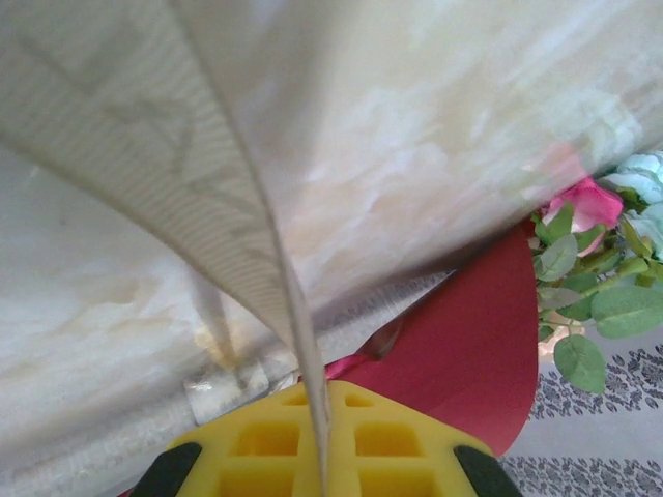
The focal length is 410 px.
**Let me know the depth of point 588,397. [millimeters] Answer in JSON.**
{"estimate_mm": 560}

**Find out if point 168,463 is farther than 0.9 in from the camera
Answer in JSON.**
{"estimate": true}

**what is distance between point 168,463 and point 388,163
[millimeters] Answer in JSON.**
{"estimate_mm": 86}

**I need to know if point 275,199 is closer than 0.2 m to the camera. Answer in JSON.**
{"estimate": true}

